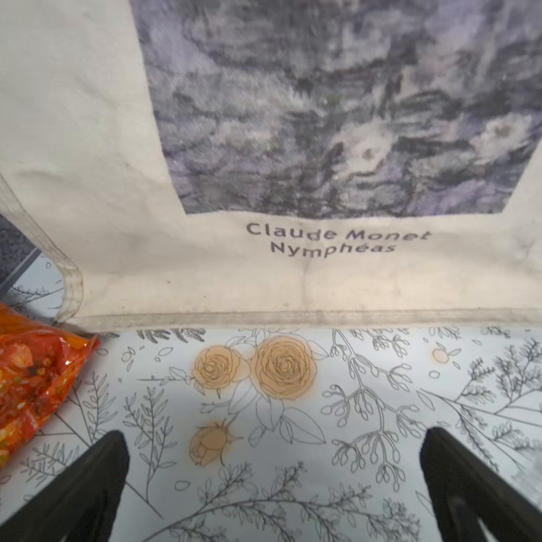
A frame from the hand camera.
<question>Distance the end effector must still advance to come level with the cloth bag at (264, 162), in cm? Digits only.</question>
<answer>8</answer>
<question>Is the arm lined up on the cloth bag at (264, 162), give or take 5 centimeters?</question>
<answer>No.</answer>
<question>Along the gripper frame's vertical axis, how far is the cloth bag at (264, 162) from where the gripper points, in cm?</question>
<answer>7 up</answer>
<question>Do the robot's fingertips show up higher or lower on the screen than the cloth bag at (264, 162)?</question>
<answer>Lower.</answer>
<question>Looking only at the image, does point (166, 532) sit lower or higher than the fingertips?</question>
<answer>Lower.</answer>
